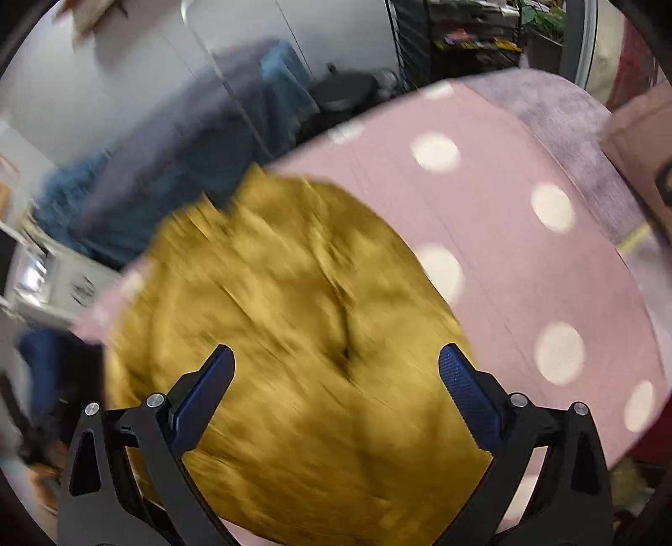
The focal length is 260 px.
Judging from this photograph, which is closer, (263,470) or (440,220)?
(263,470)

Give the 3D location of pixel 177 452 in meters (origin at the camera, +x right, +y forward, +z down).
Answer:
(-0.047, 0.052, 0.054)

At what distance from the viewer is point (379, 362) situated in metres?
0.211

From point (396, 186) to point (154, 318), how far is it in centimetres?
35.6

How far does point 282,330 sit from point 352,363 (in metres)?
0.072

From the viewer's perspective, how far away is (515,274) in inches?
8.50

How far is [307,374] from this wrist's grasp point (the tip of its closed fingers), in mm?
105

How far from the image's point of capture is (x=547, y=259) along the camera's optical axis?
0.689ft

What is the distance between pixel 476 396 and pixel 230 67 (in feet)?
2.869

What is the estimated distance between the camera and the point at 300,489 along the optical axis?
176 millimetres

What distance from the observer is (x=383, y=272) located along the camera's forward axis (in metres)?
0.237

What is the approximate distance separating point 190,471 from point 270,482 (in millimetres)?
106

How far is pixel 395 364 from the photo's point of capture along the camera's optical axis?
0.676 ft

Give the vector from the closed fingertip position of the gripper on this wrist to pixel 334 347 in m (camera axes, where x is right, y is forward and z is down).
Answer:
(-0.001, 0.093, 0.031)

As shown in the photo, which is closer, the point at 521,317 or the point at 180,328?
the point at 521,317

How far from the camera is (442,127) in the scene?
0.290 metres

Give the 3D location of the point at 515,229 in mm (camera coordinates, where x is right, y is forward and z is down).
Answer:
(200, 232, -48)

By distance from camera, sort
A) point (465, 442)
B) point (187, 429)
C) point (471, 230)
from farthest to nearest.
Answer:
point (471, 230), point (465, 442), point (187, 429)

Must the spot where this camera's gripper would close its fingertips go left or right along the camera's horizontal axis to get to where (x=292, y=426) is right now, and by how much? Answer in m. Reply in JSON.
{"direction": "left", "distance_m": 0.040}

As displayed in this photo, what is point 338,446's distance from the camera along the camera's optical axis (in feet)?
0.627

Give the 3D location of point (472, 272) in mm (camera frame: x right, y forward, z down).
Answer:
(135, 229, 0)

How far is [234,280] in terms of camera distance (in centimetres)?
26.7

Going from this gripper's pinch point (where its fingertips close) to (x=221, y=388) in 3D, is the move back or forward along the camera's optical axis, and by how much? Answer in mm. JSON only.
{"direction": "back", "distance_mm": 38}

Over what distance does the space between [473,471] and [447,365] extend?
0.166 meters

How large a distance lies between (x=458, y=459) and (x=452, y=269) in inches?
7.23

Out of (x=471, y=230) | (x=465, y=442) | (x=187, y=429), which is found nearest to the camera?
(x=187, y=429)
